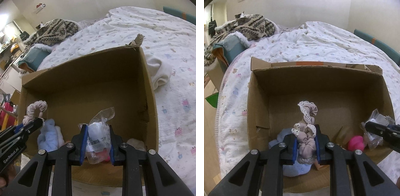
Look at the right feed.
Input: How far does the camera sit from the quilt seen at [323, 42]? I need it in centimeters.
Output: Looks like 68.3 cm.
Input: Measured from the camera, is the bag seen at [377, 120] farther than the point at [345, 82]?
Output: No.
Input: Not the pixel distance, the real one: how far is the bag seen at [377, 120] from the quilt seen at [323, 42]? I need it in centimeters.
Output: Straight line: 76.0 cm.
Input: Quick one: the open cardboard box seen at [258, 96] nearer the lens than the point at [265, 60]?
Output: Yes.
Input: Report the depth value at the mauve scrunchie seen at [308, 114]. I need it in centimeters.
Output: I'd estimate 10.9 cm.
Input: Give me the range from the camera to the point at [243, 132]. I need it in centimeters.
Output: It's 19.7 cm away.
